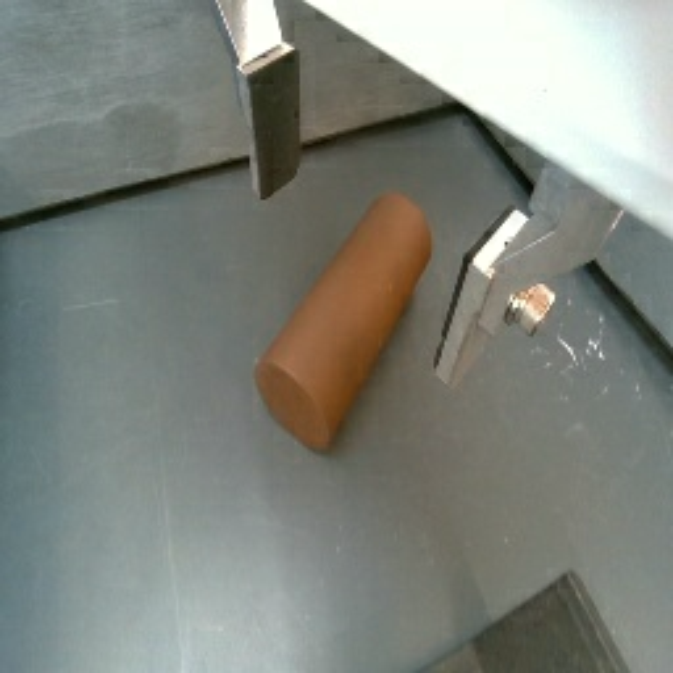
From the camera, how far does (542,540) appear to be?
0.170 m

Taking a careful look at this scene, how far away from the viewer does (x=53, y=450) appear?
0.188 metres

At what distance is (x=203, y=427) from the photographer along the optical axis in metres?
0.194

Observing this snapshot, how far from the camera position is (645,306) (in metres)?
0.216

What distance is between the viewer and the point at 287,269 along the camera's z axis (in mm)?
244

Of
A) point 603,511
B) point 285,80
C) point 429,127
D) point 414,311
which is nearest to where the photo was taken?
point 285,80

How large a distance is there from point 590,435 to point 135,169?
0.288 meters

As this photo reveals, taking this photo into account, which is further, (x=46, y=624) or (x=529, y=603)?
(x=46, y=624)

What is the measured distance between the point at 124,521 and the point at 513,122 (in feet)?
0.585

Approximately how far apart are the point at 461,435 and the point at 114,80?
262 mm

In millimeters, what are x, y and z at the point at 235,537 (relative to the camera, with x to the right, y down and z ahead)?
(-39, 62, 170)

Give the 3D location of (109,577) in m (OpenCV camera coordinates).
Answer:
(-0.087, 0.071, 0.162)

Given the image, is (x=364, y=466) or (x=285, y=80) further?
(x=364, y=466)

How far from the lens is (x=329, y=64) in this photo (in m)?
0.290

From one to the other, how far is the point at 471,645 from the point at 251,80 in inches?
6.25

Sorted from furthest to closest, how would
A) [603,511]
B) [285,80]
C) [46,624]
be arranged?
1. [603,511]
2. [46,624]
3. [285,80]

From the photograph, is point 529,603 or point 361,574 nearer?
point 529,603

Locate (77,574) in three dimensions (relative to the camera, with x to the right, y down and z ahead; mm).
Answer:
(-100, 70, 163)

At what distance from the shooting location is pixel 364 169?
0.291 meters

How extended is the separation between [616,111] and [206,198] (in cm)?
25.2

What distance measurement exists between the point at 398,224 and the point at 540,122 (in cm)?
13.8

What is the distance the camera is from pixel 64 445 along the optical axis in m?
0.189

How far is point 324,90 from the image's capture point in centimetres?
29.2
